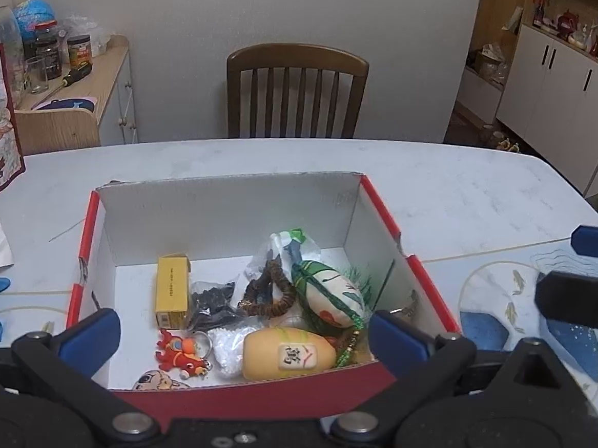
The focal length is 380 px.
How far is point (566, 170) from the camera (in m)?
1.660
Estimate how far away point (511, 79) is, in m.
2.015
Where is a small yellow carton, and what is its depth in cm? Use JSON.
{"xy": [171, 287], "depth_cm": 32.4}
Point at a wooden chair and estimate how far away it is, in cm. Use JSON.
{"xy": [299, 90], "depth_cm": 109.1}
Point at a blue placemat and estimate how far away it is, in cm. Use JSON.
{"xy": [562, 336], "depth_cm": 31.7}
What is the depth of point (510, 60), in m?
2.041
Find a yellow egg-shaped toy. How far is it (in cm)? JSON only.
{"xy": [262, 355], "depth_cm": 25.1}
